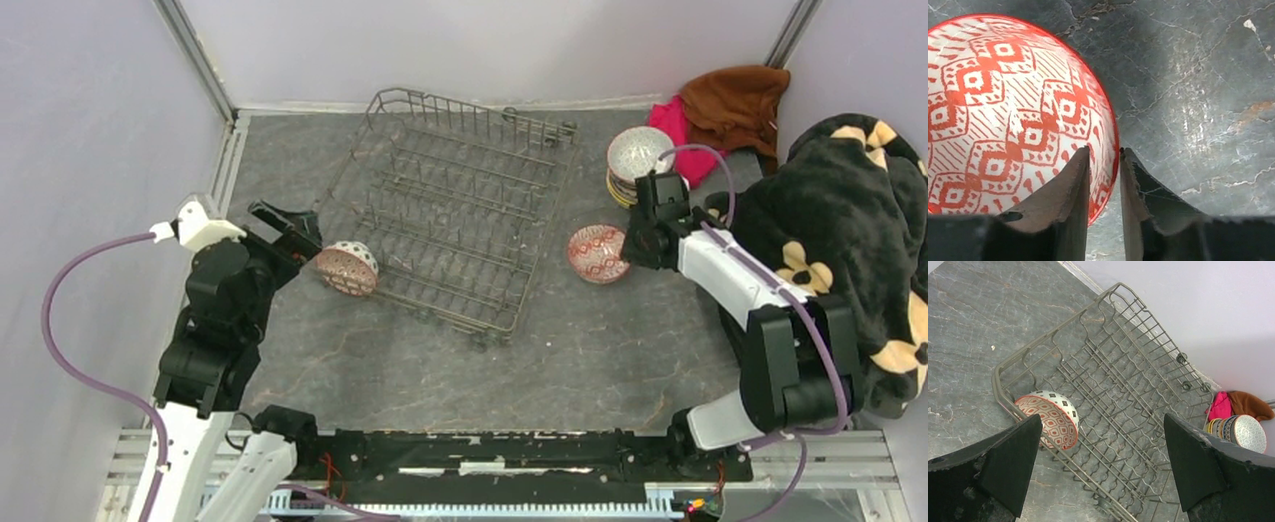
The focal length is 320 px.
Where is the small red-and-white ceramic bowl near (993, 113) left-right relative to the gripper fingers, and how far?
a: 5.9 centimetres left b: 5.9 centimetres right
a
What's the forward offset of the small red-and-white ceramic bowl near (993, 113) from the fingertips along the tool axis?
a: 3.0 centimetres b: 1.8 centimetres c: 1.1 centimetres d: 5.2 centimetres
a
